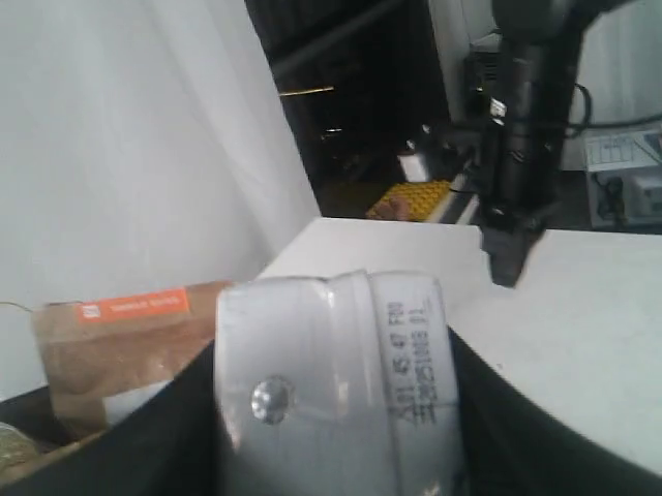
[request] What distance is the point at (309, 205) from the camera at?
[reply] Approx. 932 millimeters
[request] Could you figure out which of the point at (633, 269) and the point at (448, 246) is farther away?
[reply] The point at (448, 246)
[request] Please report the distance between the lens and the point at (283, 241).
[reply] Approx. 909 millimeters
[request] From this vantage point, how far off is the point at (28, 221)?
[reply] Approx. 599 millimeters
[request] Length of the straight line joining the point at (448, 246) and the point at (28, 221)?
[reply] Approx. 539 millimeters
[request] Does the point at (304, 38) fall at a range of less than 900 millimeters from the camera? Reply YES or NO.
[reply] NO
